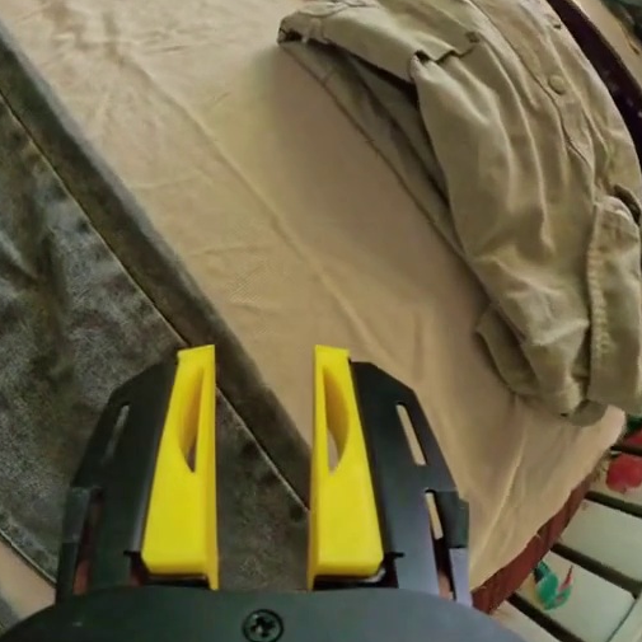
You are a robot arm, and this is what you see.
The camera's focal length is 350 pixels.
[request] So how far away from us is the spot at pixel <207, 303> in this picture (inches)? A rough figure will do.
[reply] 9 in
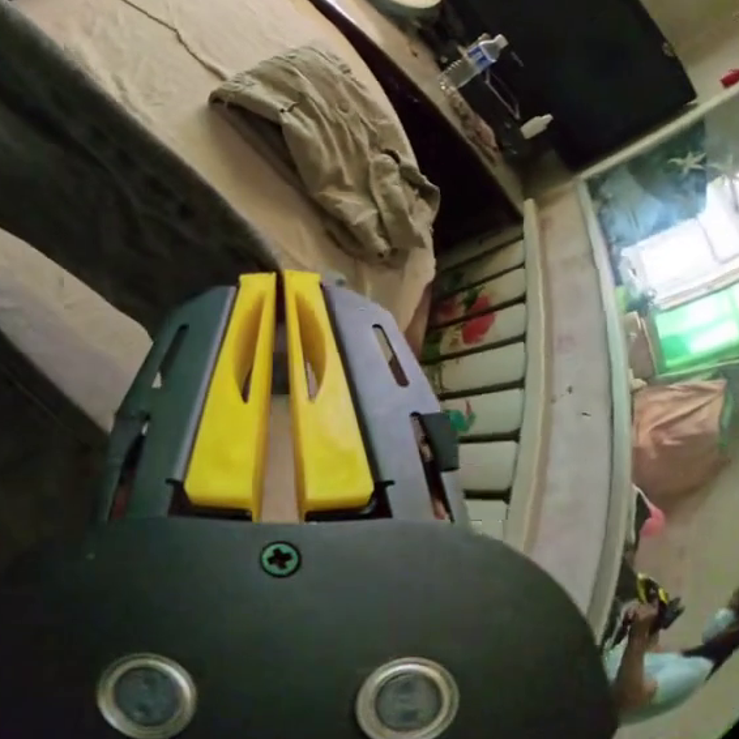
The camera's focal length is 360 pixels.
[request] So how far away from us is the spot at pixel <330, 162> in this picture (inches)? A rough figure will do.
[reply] 21 in
